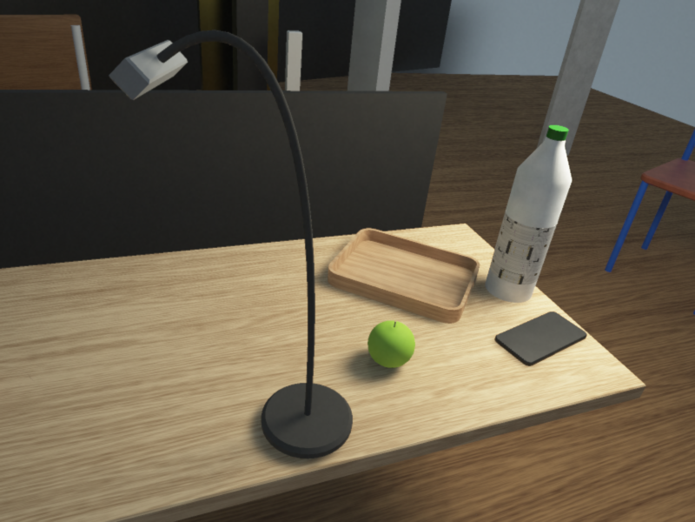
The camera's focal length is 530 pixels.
Operator: From the viewpoint of this shot, is the phone @ (540, 337) under 100 cm away?
Robot: Yes.
Operator: Give me the range from the camera to the spot at pixel (570, 305). Give it in cm.
Robot: 208.9 cm.
Operator: Could you work out the distance between the bottle @ (530, 219) and the phone @ (540, 337)? Give it in cm.
Robot: 19.6 cm.
